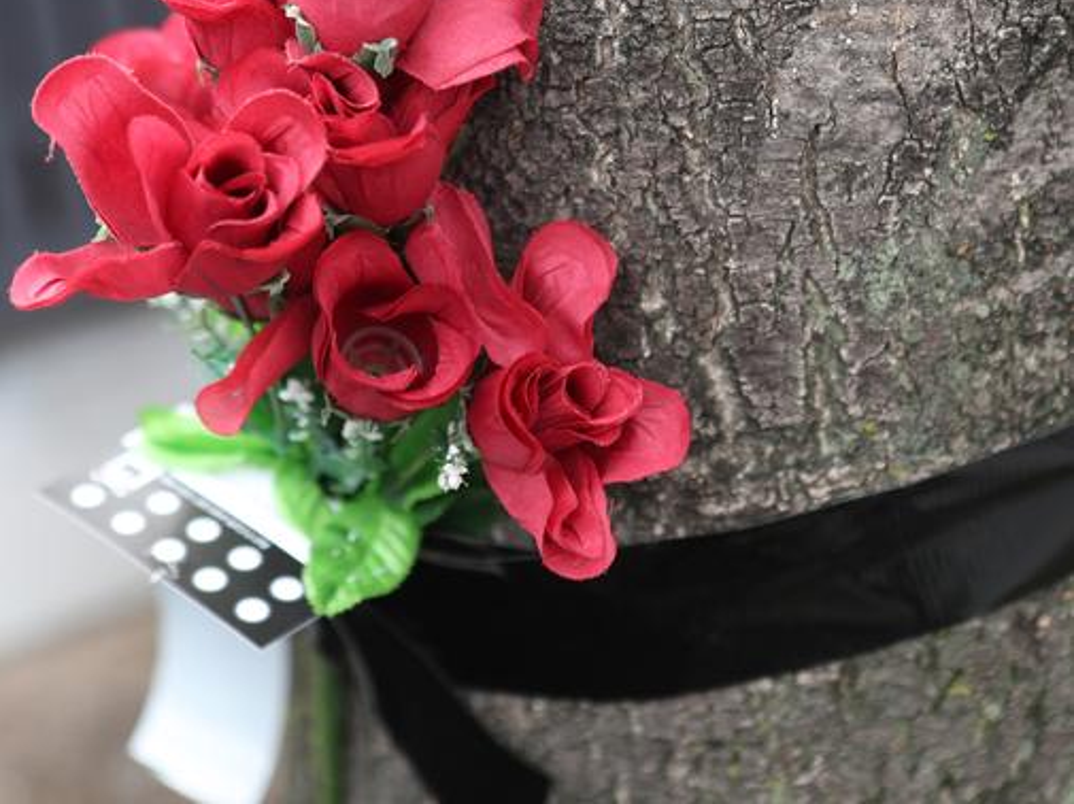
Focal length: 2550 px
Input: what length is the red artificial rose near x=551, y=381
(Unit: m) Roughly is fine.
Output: approx. 0.10 m
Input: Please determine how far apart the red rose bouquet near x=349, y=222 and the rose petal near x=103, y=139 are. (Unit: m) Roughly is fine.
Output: approx. 0.07 m
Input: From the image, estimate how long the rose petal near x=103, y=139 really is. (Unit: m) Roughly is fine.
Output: approx. 0.05 m
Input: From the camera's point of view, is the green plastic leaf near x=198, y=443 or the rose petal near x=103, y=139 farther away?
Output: the green plastic leaf
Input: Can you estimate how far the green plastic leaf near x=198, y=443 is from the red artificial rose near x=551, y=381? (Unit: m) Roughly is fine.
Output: approx. 0.14 m
